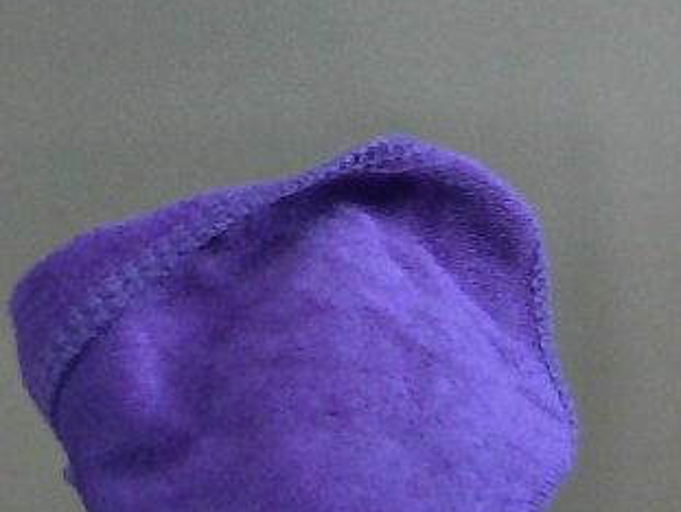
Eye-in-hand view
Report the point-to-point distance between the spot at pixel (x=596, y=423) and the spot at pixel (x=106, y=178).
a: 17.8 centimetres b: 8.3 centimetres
a: 17.8 centimetres
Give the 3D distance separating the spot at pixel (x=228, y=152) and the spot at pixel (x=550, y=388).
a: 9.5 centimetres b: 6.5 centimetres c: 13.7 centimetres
c: 13.7 centimetres
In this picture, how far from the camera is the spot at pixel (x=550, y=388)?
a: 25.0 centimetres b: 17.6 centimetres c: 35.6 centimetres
a: 25.0 centimetres
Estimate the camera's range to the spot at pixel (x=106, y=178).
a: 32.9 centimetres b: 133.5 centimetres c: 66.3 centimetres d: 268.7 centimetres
a: 32.9 centimetres
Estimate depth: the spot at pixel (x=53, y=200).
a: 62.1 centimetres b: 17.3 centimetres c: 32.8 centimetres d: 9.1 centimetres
c: 32.8 centimetres
